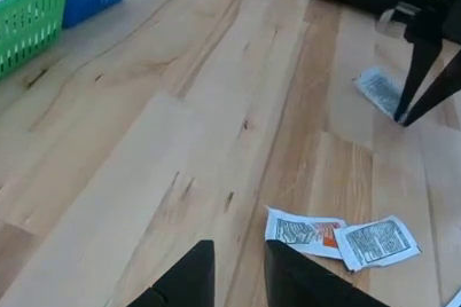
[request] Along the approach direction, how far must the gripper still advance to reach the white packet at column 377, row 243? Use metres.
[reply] 0.114 m
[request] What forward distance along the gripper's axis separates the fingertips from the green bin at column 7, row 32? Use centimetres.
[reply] 15.9 cm
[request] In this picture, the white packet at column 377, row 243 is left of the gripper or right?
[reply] right
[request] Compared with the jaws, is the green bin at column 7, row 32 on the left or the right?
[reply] left
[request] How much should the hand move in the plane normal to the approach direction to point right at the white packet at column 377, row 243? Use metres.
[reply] right by 0.097 m, down by 0.054 m
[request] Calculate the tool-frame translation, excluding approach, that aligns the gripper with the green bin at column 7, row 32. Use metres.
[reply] left by 0.139 m, up by 0.073 m
